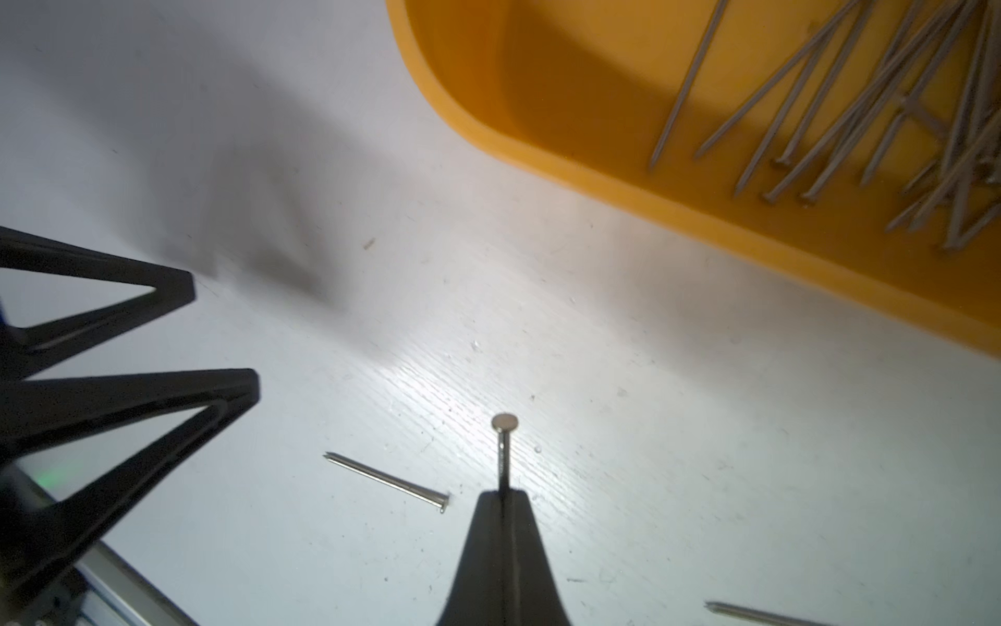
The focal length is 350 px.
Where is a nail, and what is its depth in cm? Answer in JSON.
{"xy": [439, 498], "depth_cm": 18.4}
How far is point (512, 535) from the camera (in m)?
0.076
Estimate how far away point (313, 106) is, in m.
0.166
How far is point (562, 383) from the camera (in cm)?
16.2
